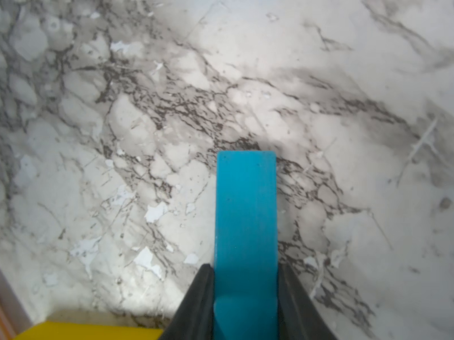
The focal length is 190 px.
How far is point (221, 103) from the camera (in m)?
0.112
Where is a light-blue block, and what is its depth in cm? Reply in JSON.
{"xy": [246, 227], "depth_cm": 8.7}
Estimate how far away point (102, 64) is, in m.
0.119
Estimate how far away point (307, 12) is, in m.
0.120
